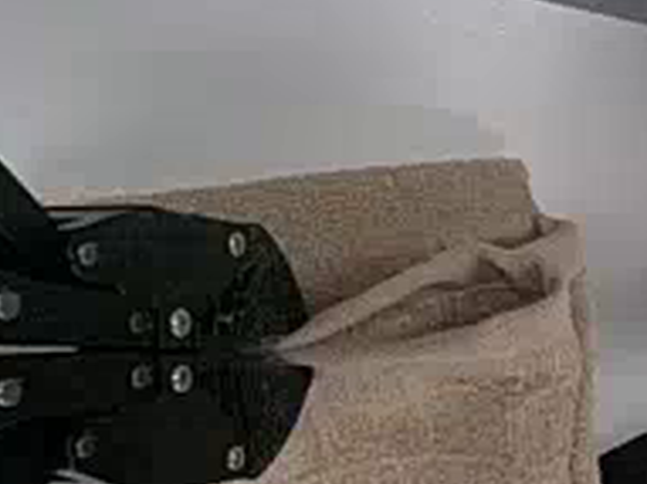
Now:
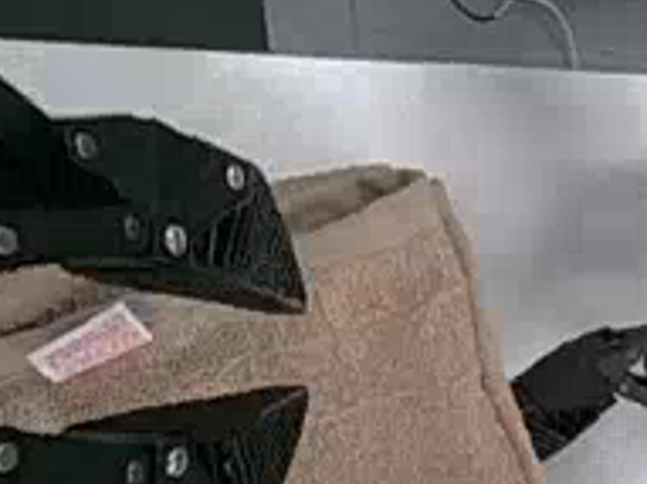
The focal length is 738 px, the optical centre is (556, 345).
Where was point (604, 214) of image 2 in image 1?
out of view
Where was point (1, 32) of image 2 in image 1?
out of view
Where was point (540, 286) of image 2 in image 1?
out of view
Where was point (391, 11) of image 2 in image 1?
out of view
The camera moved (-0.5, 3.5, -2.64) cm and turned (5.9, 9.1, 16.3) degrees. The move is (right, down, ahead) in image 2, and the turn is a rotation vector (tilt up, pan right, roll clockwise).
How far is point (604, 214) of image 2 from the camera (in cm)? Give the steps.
In image 1: out of view, so can't triangulate
Depth ≈ 40.5 cm
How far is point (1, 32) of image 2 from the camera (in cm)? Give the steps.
In image 1: out of view, so can't triangulate
Depth ≈ 59.0 cm
